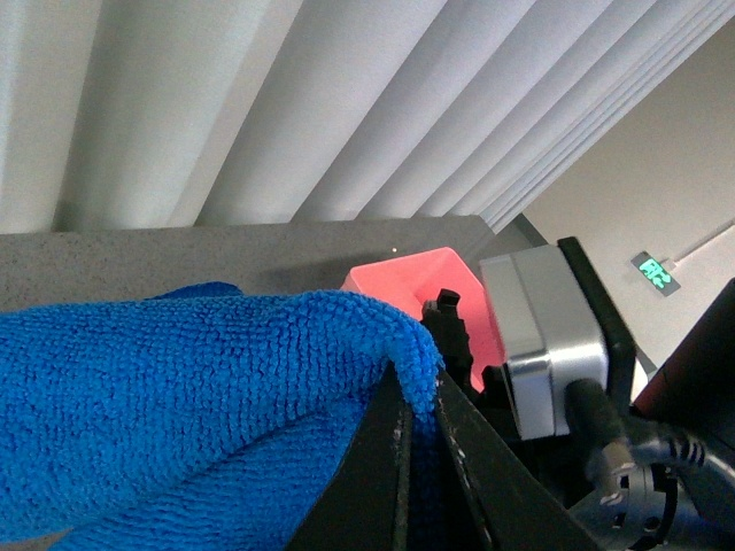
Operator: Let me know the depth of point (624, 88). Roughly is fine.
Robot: 0.92 meters
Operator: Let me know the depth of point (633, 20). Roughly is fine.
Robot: 0.72 meters
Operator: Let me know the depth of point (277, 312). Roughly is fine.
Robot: 0.11 meters
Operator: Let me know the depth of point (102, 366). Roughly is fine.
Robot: 0.11 meters
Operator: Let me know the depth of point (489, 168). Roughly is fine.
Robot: 0.94 meters
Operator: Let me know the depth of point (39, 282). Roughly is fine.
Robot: 0.41 meters
